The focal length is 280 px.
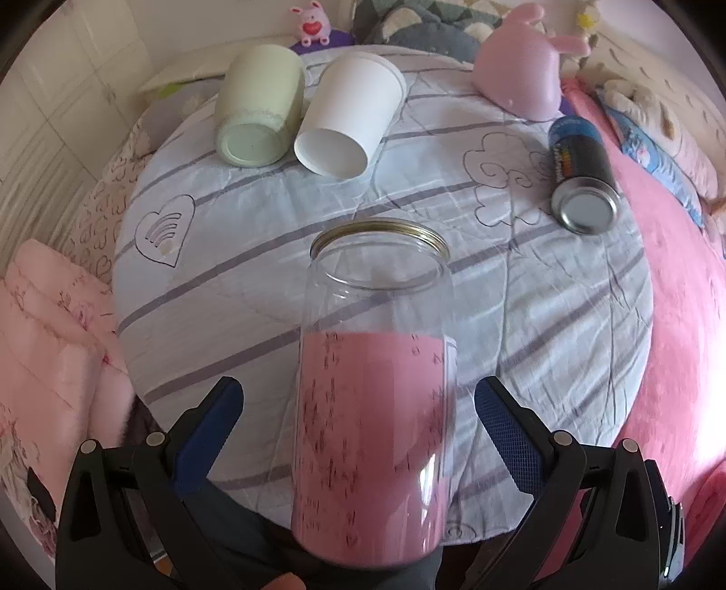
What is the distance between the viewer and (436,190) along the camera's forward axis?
0.616ft

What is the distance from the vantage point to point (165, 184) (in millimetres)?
192

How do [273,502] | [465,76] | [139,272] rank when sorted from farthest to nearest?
[465,76] > [139,272] > [273,502]

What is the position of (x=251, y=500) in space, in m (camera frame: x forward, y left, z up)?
(0.122, 0.061, -0.117)

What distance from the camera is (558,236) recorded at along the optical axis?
176mm

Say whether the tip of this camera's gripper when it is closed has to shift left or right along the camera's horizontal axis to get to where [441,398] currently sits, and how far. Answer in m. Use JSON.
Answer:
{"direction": "right", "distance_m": 0.029}

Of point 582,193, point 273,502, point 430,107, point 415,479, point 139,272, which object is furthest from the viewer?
point 430,107

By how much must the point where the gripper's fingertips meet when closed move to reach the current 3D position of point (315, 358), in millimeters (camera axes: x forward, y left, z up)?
(-35, 14, 14)

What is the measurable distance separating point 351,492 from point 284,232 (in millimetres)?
152

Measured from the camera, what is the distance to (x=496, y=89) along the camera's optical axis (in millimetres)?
220

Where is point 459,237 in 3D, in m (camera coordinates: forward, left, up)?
(0.173, -0.068, 0.040)

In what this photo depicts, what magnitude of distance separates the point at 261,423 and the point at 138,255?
16.1 centimetres

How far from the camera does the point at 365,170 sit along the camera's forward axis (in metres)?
0.176

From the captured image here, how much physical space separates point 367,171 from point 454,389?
0.163m

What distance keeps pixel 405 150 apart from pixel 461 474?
0.755ft

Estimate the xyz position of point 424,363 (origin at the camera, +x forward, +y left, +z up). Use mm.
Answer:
(89, -22, -22)

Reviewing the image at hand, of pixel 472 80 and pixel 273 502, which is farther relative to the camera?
pixel 472 80

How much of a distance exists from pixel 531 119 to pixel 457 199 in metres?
0.191

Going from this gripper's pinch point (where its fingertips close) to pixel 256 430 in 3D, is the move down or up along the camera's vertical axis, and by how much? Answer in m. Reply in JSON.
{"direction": "down", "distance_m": 0.037}

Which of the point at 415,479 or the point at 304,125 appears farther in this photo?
the point at 304,125

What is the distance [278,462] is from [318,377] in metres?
0.078

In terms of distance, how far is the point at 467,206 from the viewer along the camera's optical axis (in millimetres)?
183

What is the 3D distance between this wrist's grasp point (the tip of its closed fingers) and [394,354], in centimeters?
4.8

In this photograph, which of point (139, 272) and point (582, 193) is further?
point (139, 272)

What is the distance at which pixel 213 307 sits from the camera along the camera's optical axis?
0.156 meters

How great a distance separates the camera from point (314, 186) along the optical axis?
0.187 metres

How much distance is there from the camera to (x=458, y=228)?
176mm
